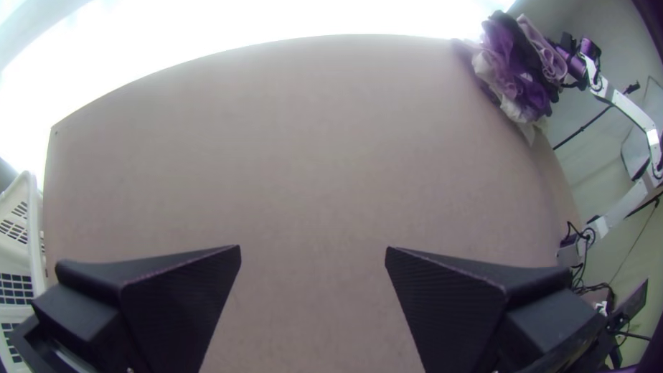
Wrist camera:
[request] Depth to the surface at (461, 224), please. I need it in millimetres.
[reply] 341 millimetres
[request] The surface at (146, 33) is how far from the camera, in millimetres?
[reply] 321 millimetres
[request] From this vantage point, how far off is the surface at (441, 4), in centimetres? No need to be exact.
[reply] 59 centimetres
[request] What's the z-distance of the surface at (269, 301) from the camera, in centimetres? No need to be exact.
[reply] 24 centimetres
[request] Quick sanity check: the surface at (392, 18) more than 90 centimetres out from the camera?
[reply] No
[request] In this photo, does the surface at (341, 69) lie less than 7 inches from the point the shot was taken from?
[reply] No
